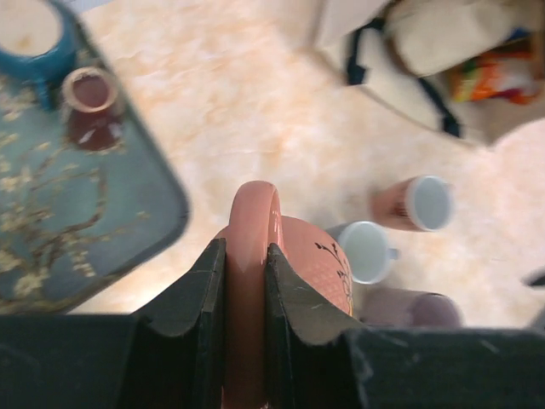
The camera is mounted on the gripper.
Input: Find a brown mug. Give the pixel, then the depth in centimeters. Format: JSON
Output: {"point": [92, 106], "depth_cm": 31}
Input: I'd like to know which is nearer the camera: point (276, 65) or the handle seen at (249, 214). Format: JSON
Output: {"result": "handle seen at (249, 214)"}
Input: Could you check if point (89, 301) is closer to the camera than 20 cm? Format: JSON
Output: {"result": false}
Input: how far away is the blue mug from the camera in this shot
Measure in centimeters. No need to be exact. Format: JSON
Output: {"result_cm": 32}
